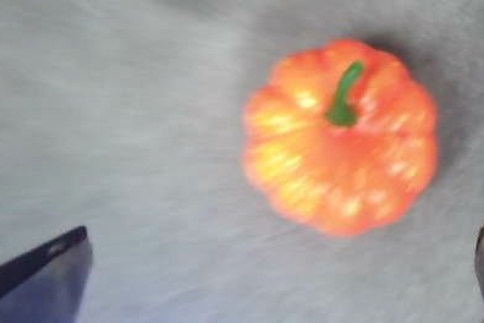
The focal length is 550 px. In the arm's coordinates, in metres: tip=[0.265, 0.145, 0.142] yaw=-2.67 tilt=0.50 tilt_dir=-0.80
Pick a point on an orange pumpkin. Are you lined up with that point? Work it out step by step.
Orange pumpkin: pixel (340, 154)
Where the gripper would land: (318, 222)
Error right in the picture ≈ 0.009 m
Error up in the picture ≈ 0.028 m
Picture right, in the arm's axes = (cos(yaw), sin(yaw)) = (cos(-2.67), sin(-2.67)) = (-0.891, -0.454)
Picture up, in the arm's axes = (-sin(yaw), cos(yaw)) = (0.454, -0.891)
Move = error right × picture right + error up × picture up = 0.009 × (-0.891, -0.454) + 0.028 × (0.454, -0.891) = (0.005, -0.029) m
Target = tip + move = (0.265, 0.145) + (0.005, -0.029) = (0.270, 0.116) m
Distance to move = √(0.005² + (-0.029)²) = 0.029 m
Lined up (within 0.02 m)? 0.029 ≥ 0.02, so no
